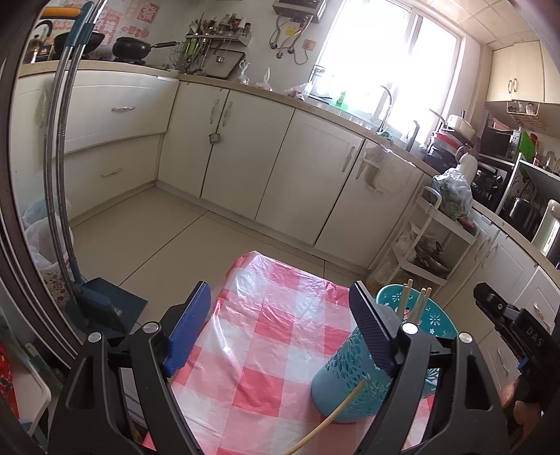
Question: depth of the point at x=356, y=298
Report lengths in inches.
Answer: About 4 in.

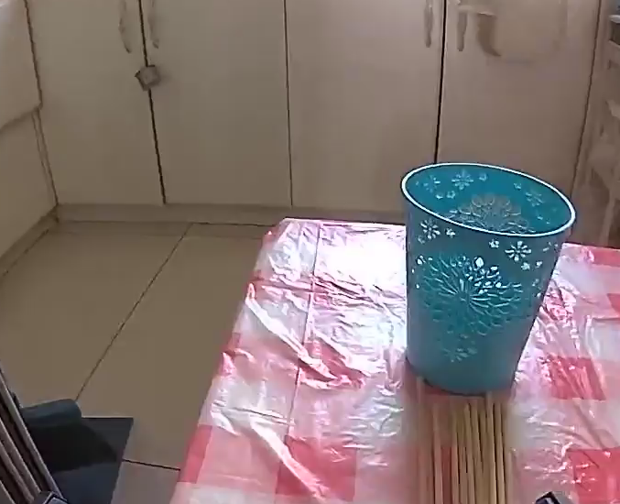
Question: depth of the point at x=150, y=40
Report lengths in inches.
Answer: About 54 in.

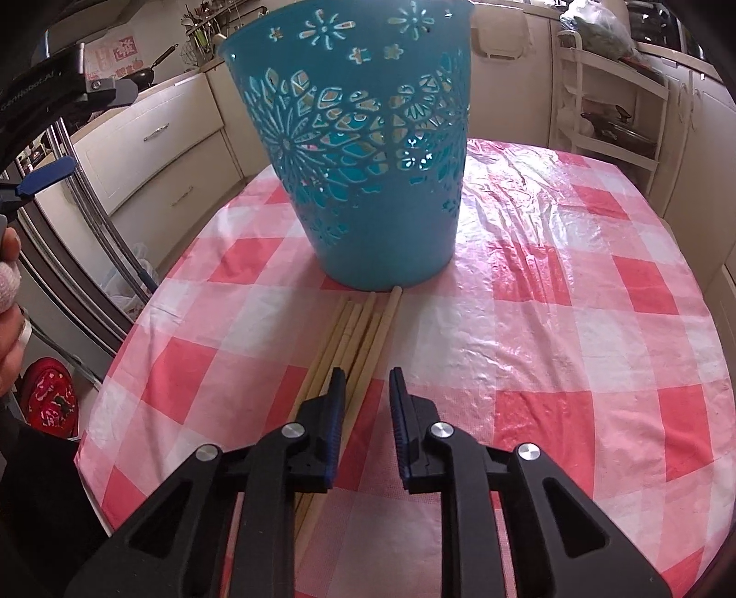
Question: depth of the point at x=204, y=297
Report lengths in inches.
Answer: About 7 in.

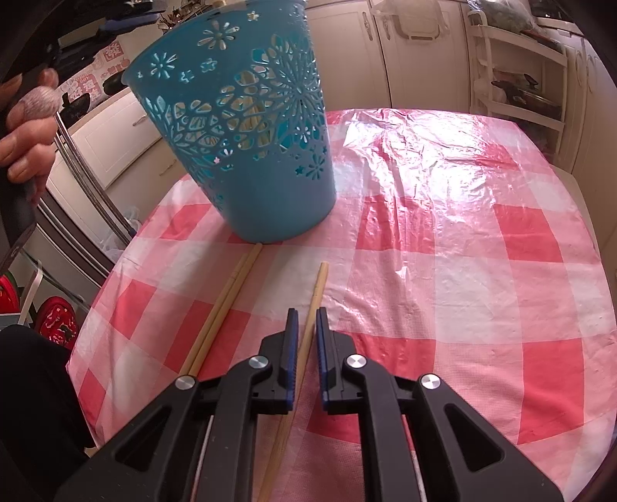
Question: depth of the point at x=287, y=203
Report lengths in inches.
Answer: About 6 in.

